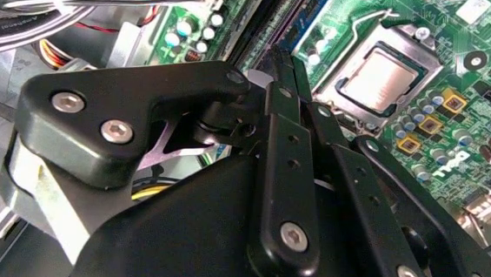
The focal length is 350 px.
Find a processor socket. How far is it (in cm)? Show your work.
Pixel: (374, 84)
Endpoints: (343, 112), (414, 40)
Apparent size = √((414 - 343)² + (112 - 40)²) = 101 px
Actual size ≈ 5.6 cm
Distance = focal length × actual size / apparent size = 350 × 5.6 / 101 = 19.4 cm
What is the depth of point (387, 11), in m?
0.175
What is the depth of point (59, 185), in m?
0.070
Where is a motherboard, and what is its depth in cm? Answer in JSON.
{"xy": [405, 12], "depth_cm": 17.7}
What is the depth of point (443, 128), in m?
0.213
